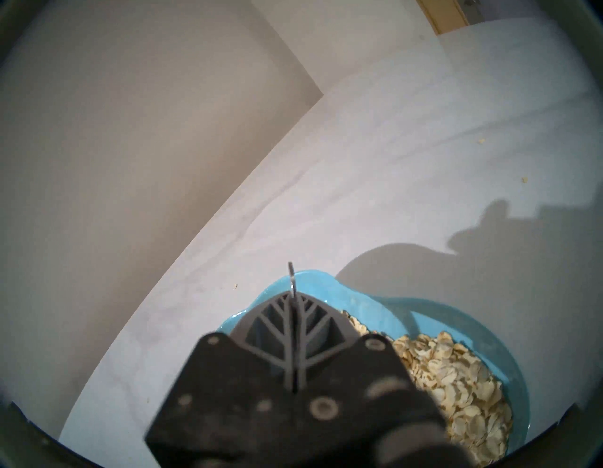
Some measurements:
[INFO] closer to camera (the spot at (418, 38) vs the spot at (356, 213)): The spot at (356, 213).
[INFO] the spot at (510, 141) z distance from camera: 18 cm.
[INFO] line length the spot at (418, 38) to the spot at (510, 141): 73 cm.
